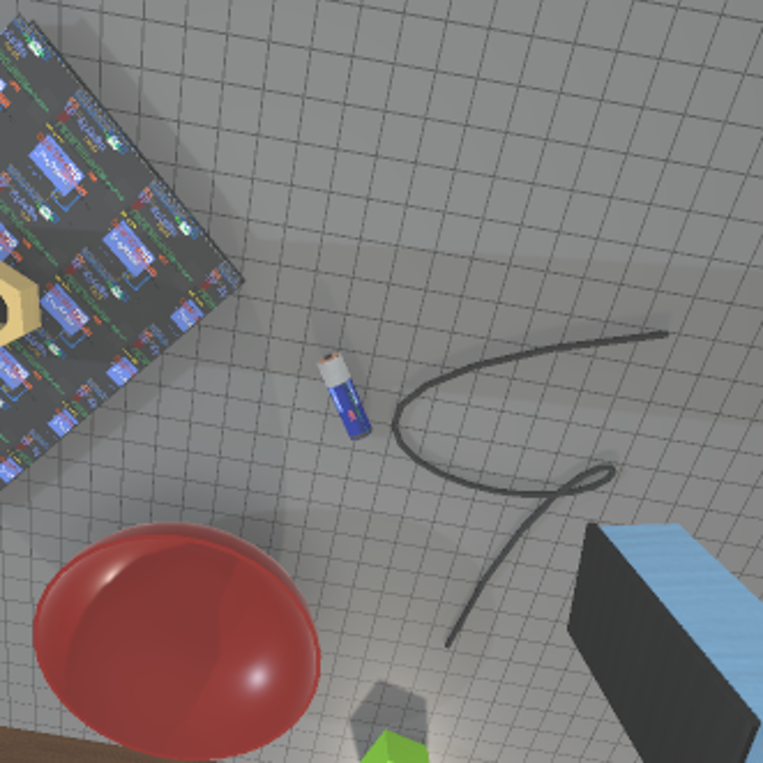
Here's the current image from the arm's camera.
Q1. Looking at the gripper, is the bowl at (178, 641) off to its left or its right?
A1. left

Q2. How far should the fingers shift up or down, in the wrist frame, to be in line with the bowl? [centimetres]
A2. 24.8 centimeters down

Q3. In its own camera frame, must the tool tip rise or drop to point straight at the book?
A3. up

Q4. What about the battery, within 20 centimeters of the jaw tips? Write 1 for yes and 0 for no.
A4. 0

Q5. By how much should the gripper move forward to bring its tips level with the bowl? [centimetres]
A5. approx. 25.4 centimeters

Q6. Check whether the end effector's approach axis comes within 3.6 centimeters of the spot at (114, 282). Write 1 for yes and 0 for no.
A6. 0

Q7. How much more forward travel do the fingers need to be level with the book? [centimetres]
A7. approx. 25.3 centimeters

